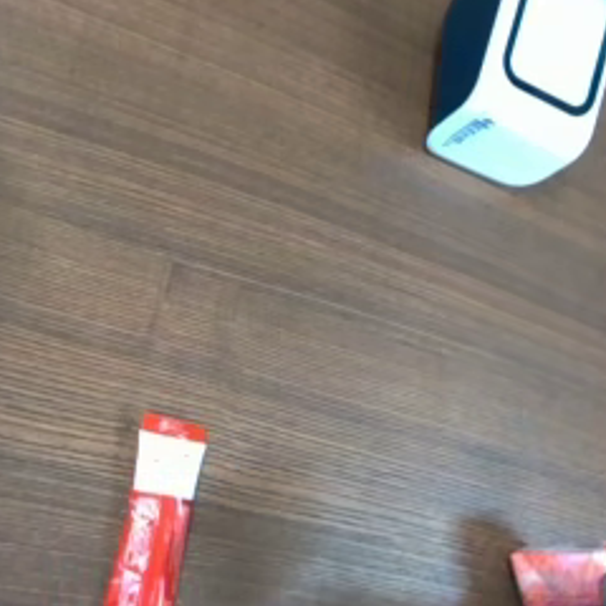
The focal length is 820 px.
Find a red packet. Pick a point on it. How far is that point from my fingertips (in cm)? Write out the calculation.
Where the fingertips would meet: pixel (273, 489), depth: about 9.5 cm
Red packet: pixel (142, 589), depth: about 34.3 cm
Ahead = object depth - fingertip depth = 34.3 - 9.5 = 24.8 cm
Right of the fingertips: about -5.8 cm
Down from the fingertips: about 13.0 cm
Straight-line distance = sqrt(ahead^2 + right^2 + down^2) = sqrt(24.8^2 + (-5.8)^2 + 13.0^2) = 28.6 cm
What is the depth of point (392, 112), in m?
0.493
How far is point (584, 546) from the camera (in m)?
0.470
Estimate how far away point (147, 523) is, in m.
0.352
